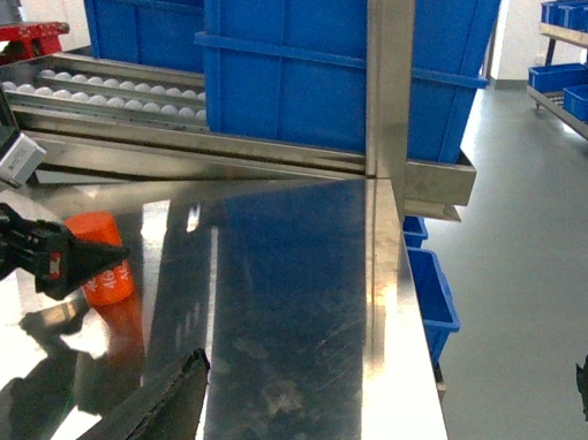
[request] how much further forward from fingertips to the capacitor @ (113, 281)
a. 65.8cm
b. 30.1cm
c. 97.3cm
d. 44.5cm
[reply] b
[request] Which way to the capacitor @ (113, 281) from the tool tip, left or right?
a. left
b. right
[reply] a
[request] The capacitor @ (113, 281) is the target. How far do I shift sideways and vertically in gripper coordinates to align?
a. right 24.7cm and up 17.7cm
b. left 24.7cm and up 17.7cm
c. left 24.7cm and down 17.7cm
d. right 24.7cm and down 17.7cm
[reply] c
